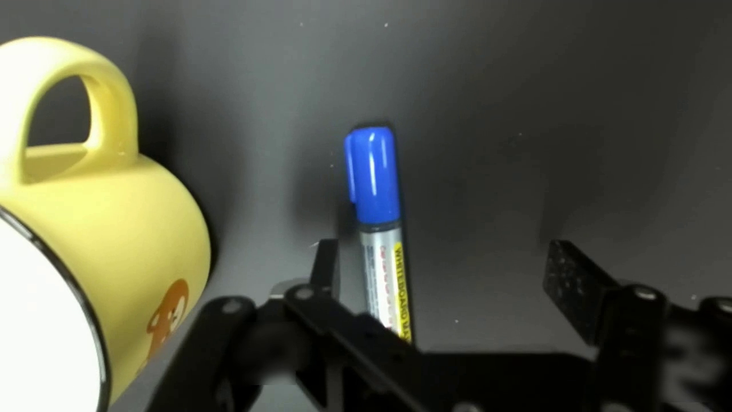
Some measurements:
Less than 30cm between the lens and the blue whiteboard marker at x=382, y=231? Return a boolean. true
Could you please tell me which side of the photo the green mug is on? The mug is yellow, on the left.
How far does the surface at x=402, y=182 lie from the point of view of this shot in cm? 17.8cm
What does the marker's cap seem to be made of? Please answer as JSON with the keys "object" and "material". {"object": "marker cap", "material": "plastic"}
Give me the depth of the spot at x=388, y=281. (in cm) 17.1cm
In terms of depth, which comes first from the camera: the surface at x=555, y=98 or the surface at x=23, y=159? the surface at x=23, y=159
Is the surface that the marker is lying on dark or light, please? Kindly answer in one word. Dark
